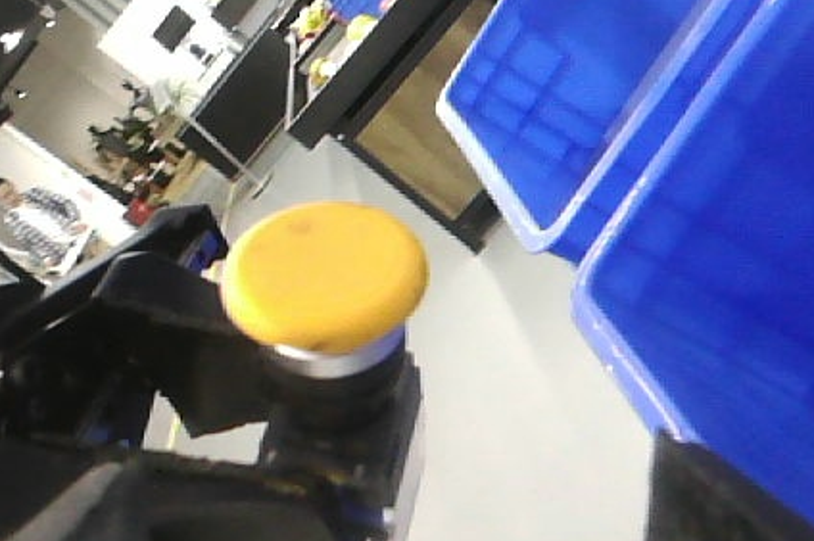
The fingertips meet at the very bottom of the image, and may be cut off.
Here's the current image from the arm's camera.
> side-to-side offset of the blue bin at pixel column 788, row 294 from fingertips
0.195m right to line up with the blue bin at pixel column 788, row 294.
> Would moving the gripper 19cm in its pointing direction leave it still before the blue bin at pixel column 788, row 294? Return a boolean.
True
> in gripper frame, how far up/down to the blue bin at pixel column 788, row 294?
In gripper coordinates, the vertical correction needed to align with the blue bin at pixel column 788, row 294 is 0.106m down.
